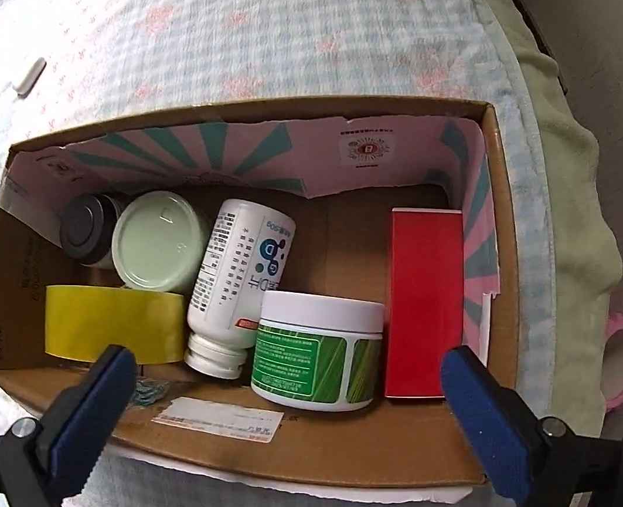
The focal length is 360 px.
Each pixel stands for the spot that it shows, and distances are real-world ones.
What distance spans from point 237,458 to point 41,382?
0.155 m

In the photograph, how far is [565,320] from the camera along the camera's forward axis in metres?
0.215

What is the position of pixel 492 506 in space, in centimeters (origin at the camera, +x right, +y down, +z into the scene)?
(13.6, 18.3, 19.0)

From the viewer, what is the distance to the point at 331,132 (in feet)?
0.562

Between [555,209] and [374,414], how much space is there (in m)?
0.196

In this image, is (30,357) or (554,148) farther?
(554,148)

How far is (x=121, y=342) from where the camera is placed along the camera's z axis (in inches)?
6.72

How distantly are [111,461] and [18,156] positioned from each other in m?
0.261

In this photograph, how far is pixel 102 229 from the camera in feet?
0.730

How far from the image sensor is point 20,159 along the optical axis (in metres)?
0.196

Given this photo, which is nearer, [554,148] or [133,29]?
[554,148]

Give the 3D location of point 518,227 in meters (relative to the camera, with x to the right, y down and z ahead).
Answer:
(0.143, -0.017, 0.220)

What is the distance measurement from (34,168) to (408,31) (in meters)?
0.322

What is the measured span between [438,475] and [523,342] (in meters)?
0.130

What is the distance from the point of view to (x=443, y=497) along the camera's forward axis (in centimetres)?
11.8

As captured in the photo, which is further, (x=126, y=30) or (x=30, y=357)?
(x=126, y=30)

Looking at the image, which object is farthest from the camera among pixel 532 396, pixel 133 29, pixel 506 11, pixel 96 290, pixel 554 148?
pixel 133 29

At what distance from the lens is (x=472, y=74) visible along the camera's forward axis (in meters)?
0.238

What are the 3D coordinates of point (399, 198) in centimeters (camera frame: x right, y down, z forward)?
(5.9, -3.7, 23.4)

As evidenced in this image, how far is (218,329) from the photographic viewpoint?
19.9 cm

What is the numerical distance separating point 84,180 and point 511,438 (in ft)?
0.986

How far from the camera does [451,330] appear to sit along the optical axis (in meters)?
0.183

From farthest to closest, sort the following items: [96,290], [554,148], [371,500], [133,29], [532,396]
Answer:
[133,29] → [554,148] → [532,396] → [96,290] → [371,500]
